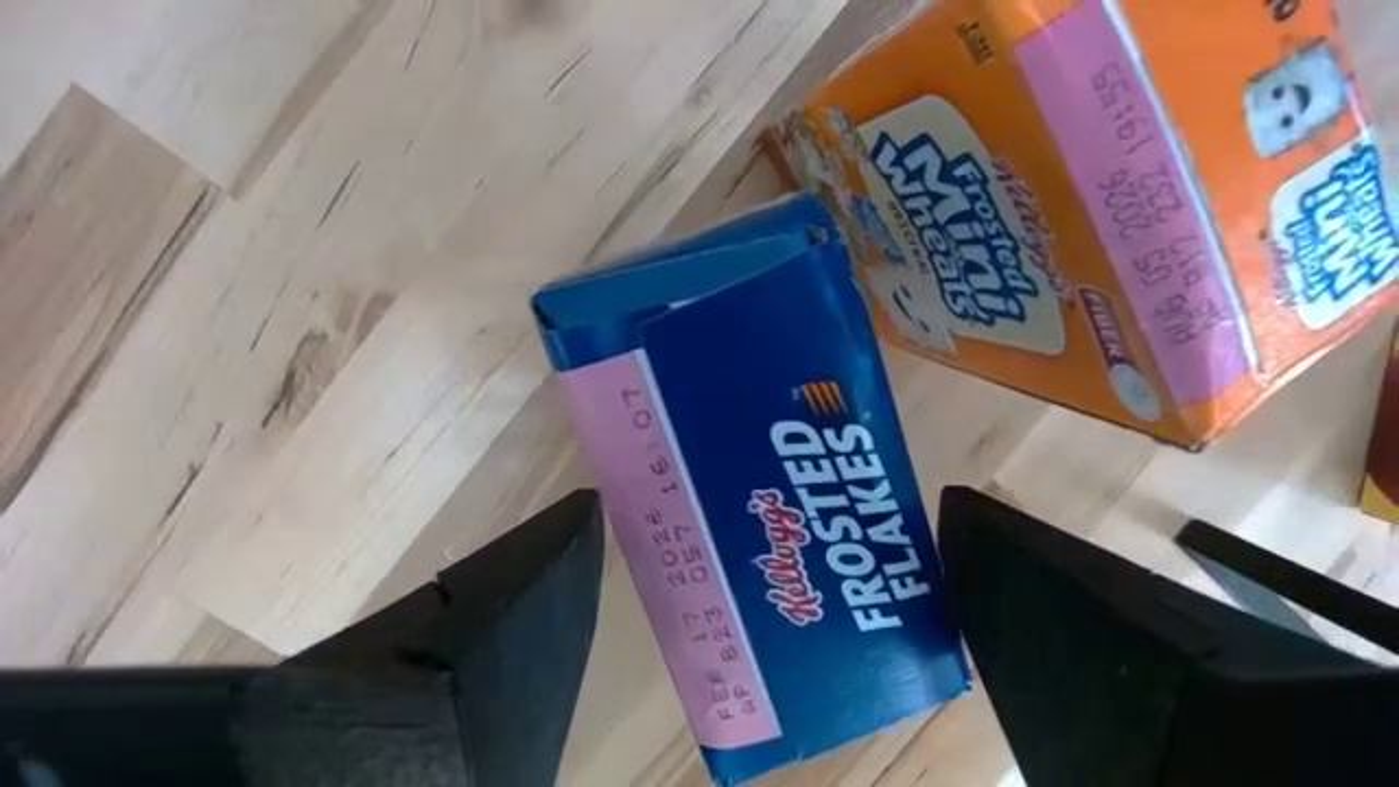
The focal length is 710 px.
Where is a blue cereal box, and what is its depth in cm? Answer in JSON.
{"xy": [707, 337], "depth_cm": 8.1}
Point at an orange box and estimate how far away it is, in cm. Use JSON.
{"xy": [1089, 162], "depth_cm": 8.9}
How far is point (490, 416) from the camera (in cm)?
20.3
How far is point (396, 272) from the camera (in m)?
0.191
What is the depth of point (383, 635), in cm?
6.3
